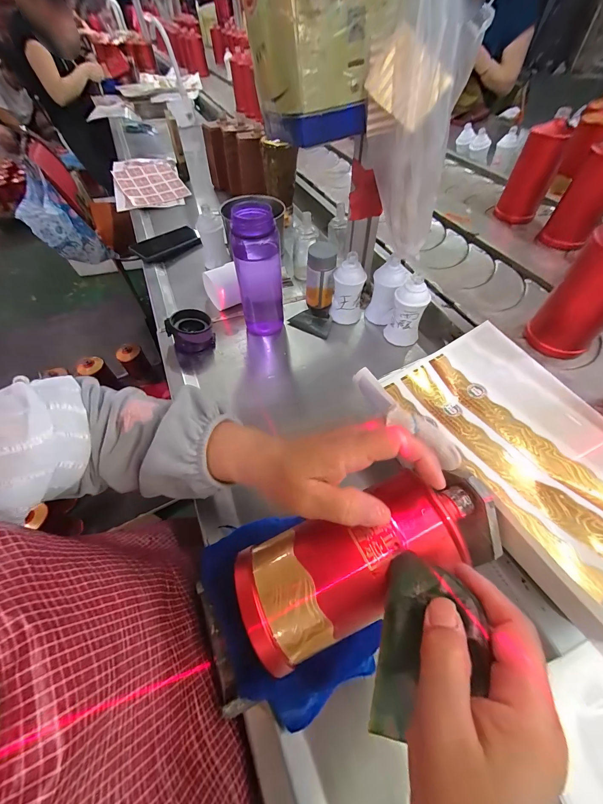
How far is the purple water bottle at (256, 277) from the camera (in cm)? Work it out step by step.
Opposite edges: (249, 203), (268, 336)
True size: about 22.1 cm
Size in pixels = sqrt((268 - 249)^2 + (336 - 203)^2) = 134 px
Focal length: about 300 px
Depth = focal length * true size / size in pixels = 300 * 22.1 / 134 = 49.5 cm
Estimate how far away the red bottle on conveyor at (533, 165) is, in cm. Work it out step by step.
Opposite edges: (558, 118), (509, 225)
True size: about 26.0 cm
Size in pixels = sqrt((558 - 509)^2 + (225 - 118)^2) = 118 px
Depth = focal length * true size / size in pixels = 300 * 26.0 / 118 = 66.1 cm
